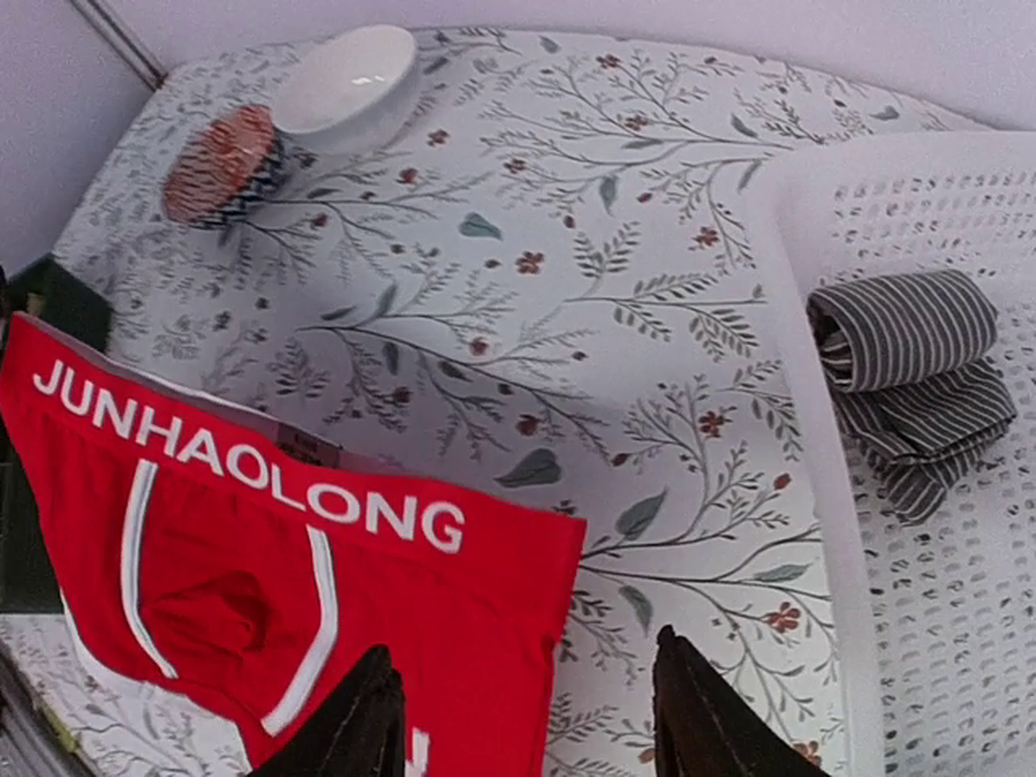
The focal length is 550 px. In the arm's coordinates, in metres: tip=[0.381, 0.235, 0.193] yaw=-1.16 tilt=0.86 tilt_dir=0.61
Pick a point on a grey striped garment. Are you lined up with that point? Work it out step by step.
Grey striped garment: at (904, 340)
Where the gripper would land if it went straight down: (609, 624)
Gap right in the image ≈ 0.151 m
Gap up in the image ≈ 0.107 m
Image right, in the arm's axes = (cos(yaw), sin(yaw)) = (cos(-1.16), sin(-1.16)) = (0.399, -0.917)
Image up, in the arm's axes = (-sin(yaw), cos(yaw)) = (0.917, 0.399)
Move = gap right * image right + gap up * image up = 0.151 * (0.399, -0.917) + 0.107 * (0.917, 0.399) = (0.158, -0.096) m
New position = tip + move = (0.381, 0.235) + (0.158, -0.096) = (0.539, 0.139) m
Distance to move = sqrt(0.158^2 + (-0.096)^2) = 0.185 m
Lined up (within 0.02 m)? 0.185 >= 0.02, so no
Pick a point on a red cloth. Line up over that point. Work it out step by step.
Red cloth: at (185, 530)
Where the gripper would land if it went straight down: (609, 624)
Gap right in the image ≈ -0.187 m
Gap up in the image ≈ 0.039 m
Image right, in the arm's axes = (cos(yaw), sin(yaw)) = (cos(-1.16), sin(-1.16)) = (0.399, -0.917)
Image up, in the arm's axes = (-sin(yaw), cos(yaw)) = (0.917, 0.399)
Move = gap right * image right + gap up * image up = -0.187 * (0.399, -0.917) + 0.039 * (0.917, 0.399) = (-0.039, 0.187) m
New position = tip + move = (0.381, 0.235) + (-0.039, 0.187) = (0.342, 0.422) m
Distance to move = sqrt((-0.039)^2 + 0.187^2) = 0.191 m
Lined up before the move (within 0.02 m)? 0.191 >= 0.02, so no
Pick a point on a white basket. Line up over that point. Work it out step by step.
White basket: at (933, 606)
Where the gripper would land if it went straight down: (609, 624)
Gap right in the image ≈ 0.168 m
Gap up in the image ≈ -0.014 m (as if seen from straight overhead; perspective puts the point's pixel above the landing spot)
Image right, in the arm's axes = (cos(yaw), sin(yaw)) = (cos(-1.16), sin(-1.16)) = (0.399, -0.917)
Image up, in the arm's axes = (-sin(yaw), cos(yaw)) = (0.917, 0.399)
Move = gap right * image right + gap up * image up = 0.168 * (0.399, -0.917) + (-0.014) * (0.917, 0.399) = (0.054, -0.160) m
New position = tip + move = (0.381, 0.235) + (0.054, -0.160) = (0.435, 0.075) m
Distance to move = sqrt(0.054^2 + (-0.160)^2) = 0.169 m
Lined up before the move (within 0.02 m)? 0.169 >= 0.02, so no
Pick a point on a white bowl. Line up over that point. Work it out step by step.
White bowl: at (350, 96)
Where the gripper would land if it went straight down: (609, 624)
Gap right in the image ≈ -0.166 m
Gap up in the image ≈ 0.383 m
Image right, in the arm's axes = (cos(yaw), sin(yaw)) = (cos(-1.16), sin(-1.16)) = (0.399, -0.917)
Image up, in the arm's axes = (-sin(yaw), cos(yaw)) = (0.917, 0.399)
Move = gap right * image right + gap up * image up = -0.166 * (0.399, -0.917) + 0.383 * (0.917, 0.399) = (0.285, 0.305) m
New position = tip + move = (0.381, 0.235) + (0.285, 0.305) = (0.666, 0.540) m
Distance to move = sqrt(0.285^2 + 0.305^2) = 0.417 m
Lined up before the move (within 0.02 m)? 0.417 >= 0.02, so no
